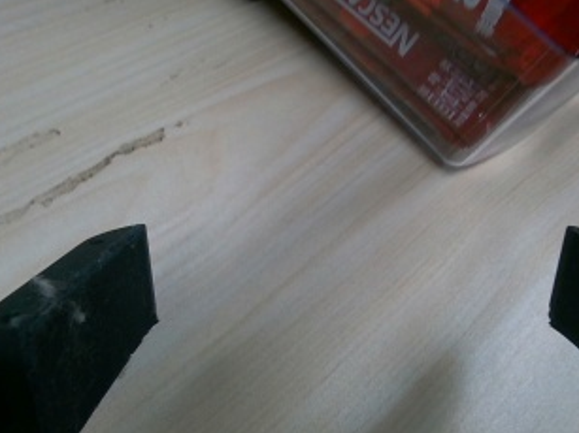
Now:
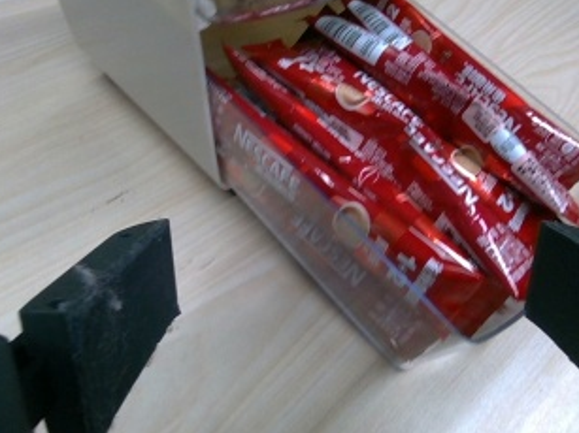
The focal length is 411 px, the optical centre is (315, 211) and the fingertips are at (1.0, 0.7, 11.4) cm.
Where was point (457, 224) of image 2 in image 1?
out of view
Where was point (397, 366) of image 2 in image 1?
[450, 165]
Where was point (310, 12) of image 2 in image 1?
out of view
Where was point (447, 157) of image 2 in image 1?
out of view
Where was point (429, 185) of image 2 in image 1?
out of view
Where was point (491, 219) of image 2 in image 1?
out of view
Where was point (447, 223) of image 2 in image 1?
out of view
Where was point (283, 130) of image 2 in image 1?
out of view
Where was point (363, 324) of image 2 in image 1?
[411, 118]
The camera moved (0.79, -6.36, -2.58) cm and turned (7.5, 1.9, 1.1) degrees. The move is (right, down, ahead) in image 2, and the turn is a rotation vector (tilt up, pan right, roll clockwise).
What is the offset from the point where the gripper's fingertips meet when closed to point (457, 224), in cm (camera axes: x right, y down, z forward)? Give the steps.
In image 1: out of view, so can't triangulate
Depth by eye ≈ 14.4 cm
Right of the camera = (x - centre x) × depth / focal length = (457 - 315) × 14.4 / 411 = 5.0 cm
Down from the camera = (y - centre y) × depth / focal length = (224 - 211) × 14.4 / 411 = 0.5 cm
From the fingertips = (right, down, depth) - fingertips = (5.0, 0.5, 14.4) - (1.0, 0.7, 11.4) = (4.0, -0.2, 3.0) cm
If I closed now, would that point be between the fingertips? no
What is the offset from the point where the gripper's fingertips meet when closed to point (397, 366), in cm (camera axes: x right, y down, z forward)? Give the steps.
In image 1: (450, 165)
Lens distortion: small
Corrected for the turn = (450, 165) rotated by (-7.5, -1.9, -1.1) degrees = (434, 217)
Parallax in y = 217 - 366 = -149 px
Pixels from centre = 217 - 211 = 6 px
Depth = (focal length × move down - pixels from centre × move ahead) / parallax = (411 × (-6.36) - 6 × (-2.58)) / (-149) = (-2613.96 - (-15.48)) / (-149) = -2598.48 / (-149) = 17.4 cm
Right of the camera = (x - centre x) × depth / focal length = (397 - 315) × 17.4 / 411 = 3.5 cm
Down from the camera = (y - centre y) × depth / focal length = (366 - 211) × 17.4 / 411 = 6.6 cm
From the fingertips = (right, down, depth) - fingertips = (3.5, 6.6, 17.4) - (1.0, 0.7, 11.4) = (2.5, 5.9, 6.0) cm
If I closed now, would that point be between the fingertips? no
